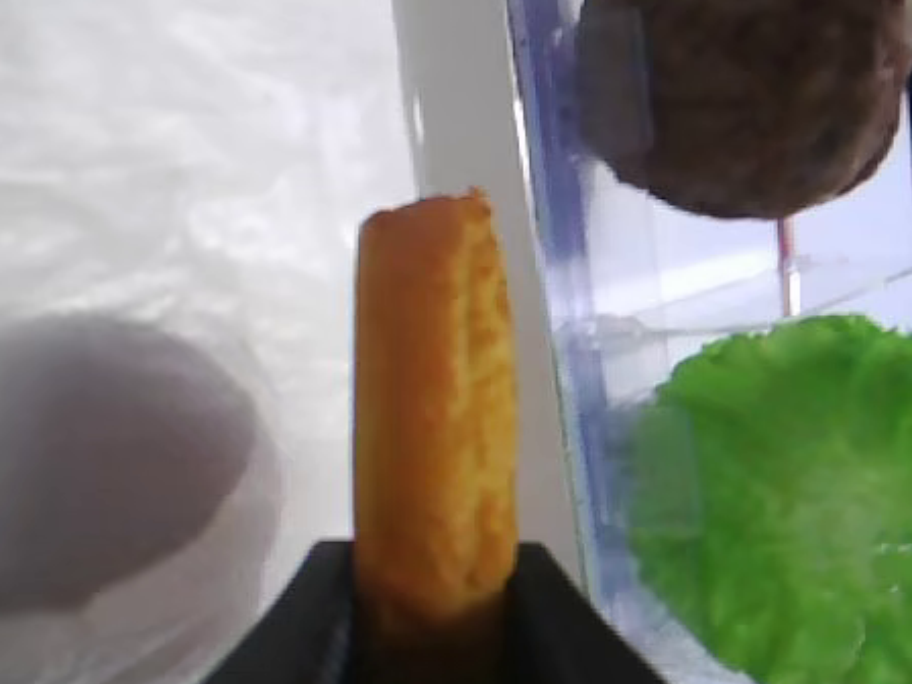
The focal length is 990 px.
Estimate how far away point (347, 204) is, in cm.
23.2
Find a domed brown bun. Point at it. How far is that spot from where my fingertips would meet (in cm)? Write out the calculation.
Where the fingertips would meet: pixel (436, 613), depth ≈ 12.1 cm
Domed brown bun: pixel (772, 62), depth ≈ 25.4 cm
Ahead = object depth - fingertip depth = 25.4 - 12.1 = 13.3 cm
Right of the fingertips ≈ 8.6 cm
Down from the fingertips ≈ -10.9 cm
Straight-line distance = √(ahead² + right² + down²) = √(13.3² + 8.6² + (-10.9)²) = 19.2 cm
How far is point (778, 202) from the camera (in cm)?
26.3
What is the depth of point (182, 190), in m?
0.20
